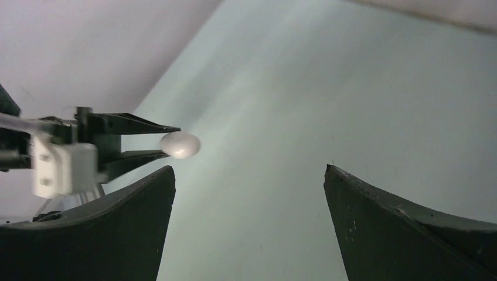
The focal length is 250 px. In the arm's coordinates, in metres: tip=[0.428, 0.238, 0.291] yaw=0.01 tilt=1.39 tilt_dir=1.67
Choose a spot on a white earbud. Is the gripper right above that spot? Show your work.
White earbud: pixel (180, 143)
Going straight down, the gripper lands at: (336, 230)
Offset right in the picture ≈ -0.141 m
Offset up in the picture ≈ 0.089 m
Picture right, in the arm's axes = (cos(yaw), sin(yaw)) = (cos(0.01), sin(0.01)) = (1.000, 0.010)
Picture up, in the arm's axes = (-sin(yaw), cos(yaw)) = (-0.010, 1.000)
Move = offset right × picture right + offset up × picture up = -0.141 × (1.000, 0.010) + 0.089 × (-0.010, 1.000) = (-0.142, 0.088) m
Goal = tip + move = (0.428, 0.238) + (-0.142, 0.088) = (0.286, 0.326) m
Length of the move = √((-0.142)² + 0.088²) = 0.167 m
Lined up (within 0.02 m)? 0.167 ≥ 0.02, so no
